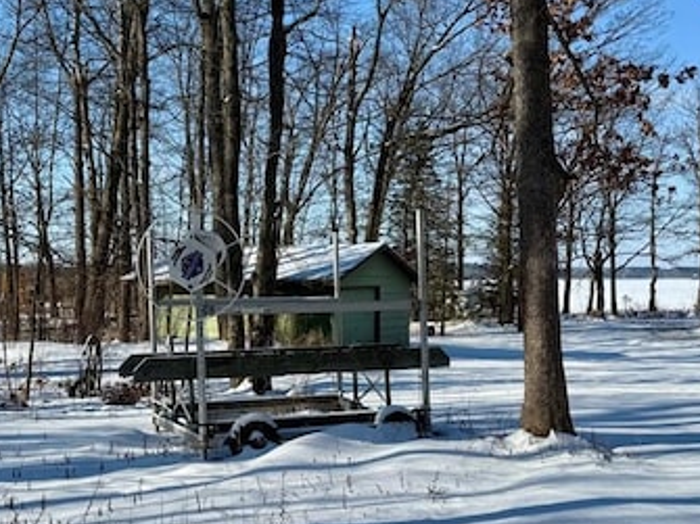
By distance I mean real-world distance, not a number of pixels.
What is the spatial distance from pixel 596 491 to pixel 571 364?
13.5m

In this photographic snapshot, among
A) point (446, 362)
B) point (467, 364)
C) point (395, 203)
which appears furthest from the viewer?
point (395, 203)

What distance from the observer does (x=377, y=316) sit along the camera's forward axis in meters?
24.6

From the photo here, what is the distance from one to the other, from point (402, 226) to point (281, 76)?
113 ft

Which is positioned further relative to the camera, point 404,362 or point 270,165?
point 270,165

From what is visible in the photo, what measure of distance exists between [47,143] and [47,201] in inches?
193

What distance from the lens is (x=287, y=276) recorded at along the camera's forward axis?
2517 centimetres

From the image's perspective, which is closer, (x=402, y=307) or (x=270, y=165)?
(x=402, y=307)

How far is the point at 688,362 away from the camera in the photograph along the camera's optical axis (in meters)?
19.3

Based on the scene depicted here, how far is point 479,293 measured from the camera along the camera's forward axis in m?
45.9

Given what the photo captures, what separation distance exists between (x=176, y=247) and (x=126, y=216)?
56.2 feet

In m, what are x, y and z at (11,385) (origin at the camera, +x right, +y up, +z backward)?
(-5.58, -2.03, -13.28)

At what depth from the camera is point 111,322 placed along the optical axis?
31.2 m

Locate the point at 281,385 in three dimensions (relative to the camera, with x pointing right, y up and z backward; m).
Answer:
(-1.14, -2.03, -13.50)

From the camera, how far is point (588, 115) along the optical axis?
2167 cm

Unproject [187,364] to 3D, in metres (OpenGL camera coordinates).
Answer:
(-1.53, -0.96, -7.69)

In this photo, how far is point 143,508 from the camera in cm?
546

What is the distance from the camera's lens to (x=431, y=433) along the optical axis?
26.7ft

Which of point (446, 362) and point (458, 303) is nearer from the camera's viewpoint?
point (446, 362)

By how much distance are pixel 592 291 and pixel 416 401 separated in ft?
145

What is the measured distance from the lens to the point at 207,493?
5.80 meters

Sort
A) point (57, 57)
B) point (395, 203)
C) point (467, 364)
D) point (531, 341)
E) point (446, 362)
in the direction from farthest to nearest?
point (395, 203)
point (57, 57)
point (467, 364)
point (446, 362)
point (531, 341)

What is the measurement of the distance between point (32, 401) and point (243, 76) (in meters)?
16.0
